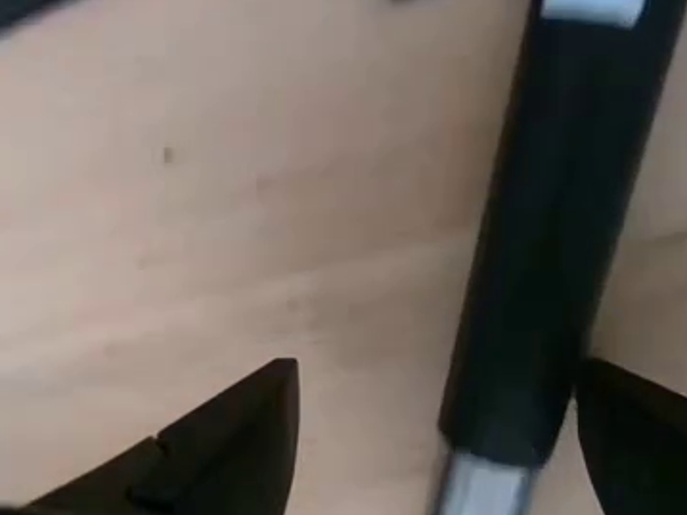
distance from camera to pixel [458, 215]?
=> Roughly 10.7 centimetres from the viewpoint.
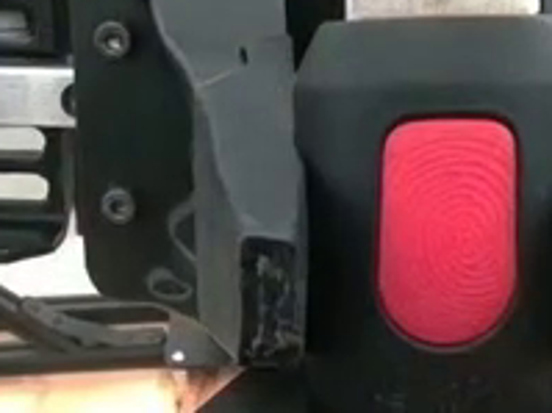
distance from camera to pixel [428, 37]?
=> Roughly 8.1 centimetres from the viewpoint.
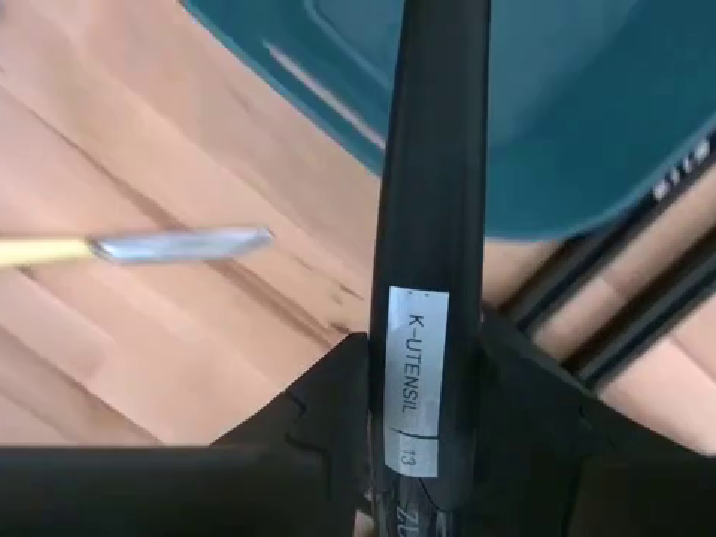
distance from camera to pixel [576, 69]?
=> Roughly 23.2 centimetres from the viewpoint.
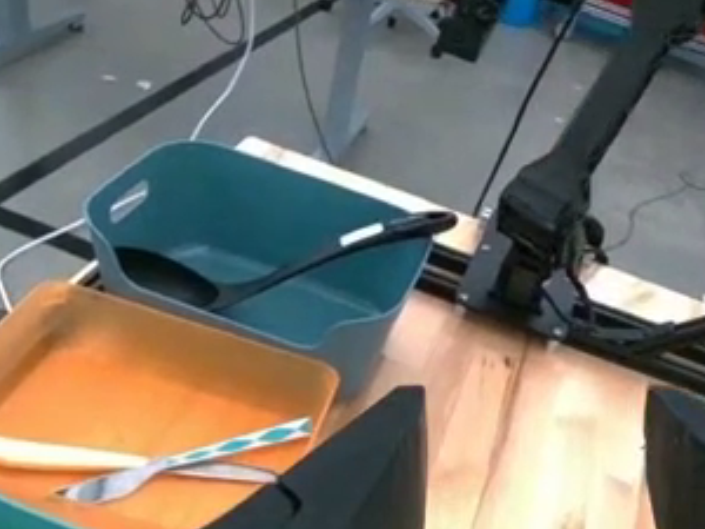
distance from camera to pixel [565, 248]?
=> Roughly 77.2 centimetres from the viewpoint.
